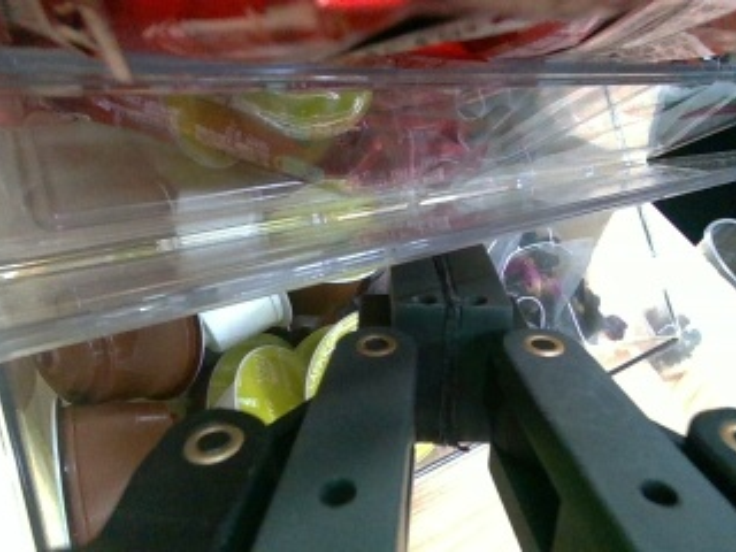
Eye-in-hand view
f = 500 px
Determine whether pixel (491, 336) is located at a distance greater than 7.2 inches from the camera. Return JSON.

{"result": false}

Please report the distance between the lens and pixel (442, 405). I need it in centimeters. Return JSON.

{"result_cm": 8.7}

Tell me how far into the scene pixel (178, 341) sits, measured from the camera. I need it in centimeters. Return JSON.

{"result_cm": 16.1}

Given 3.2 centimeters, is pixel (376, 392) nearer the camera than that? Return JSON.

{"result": false}

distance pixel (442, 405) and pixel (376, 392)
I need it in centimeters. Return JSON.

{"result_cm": 2.5}

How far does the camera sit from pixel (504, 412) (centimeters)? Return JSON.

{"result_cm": 7.7}

